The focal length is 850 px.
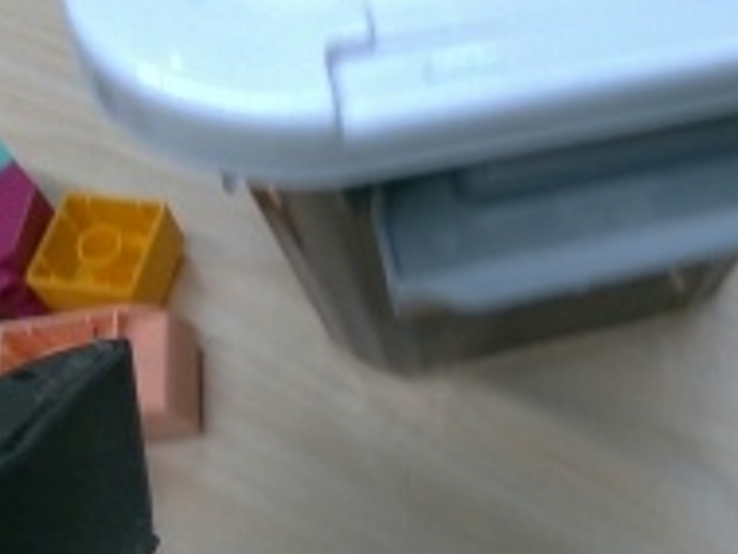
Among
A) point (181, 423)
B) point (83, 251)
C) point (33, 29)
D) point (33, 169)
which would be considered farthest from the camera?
point (33, 29)

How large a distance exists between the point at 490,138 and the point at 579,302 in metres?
0.114

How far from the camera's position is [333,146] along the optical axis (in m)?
0.116

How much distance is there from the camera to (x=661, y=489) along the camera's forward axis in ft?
0.706

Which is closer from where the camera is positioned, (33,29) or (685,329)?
(685,329)

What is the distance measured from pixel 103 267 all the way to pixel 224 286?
1.38 inches

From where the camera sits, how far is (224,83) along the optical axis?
0.385 ft

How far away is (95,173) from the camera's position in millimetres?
297

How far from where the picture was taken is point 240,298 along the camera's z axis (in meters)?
0.264

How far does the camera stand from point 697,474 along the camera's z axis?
0.709 feet

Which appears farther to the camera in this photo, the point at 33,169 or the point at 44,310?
the point at 33,169

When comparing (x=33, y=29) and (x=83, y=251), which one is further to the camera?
(x=33, y=29)

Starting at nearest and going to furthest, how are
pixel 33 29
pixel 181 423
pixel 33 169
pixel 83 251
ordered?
1. pixel 181 423
2. pixel 83 251
3. pixel 33 169
4. pixel 33 29

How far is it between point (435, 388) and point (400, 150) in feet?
0.437

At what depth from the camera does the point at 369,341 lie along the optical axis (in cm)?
21.8

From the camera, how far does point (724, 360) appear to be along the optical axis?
0.232 metres

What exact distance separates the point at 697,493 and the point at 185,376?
5.59 inches

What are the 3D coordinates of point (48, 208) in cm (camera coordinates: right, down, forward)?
(-9.1, -2.0, 26.0)

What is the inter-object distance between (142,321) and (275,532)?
6.7 cm

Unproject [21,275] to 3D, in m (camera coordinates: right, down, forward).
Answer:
(-0.095, 0.000, 0.249)

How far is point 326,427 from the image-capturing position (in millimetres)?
238

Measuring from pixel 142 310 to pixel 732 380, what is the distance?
16.5 cm

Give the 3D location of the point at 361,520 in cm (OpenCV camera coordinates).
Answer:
(-0.1, 6.4, 22.2)
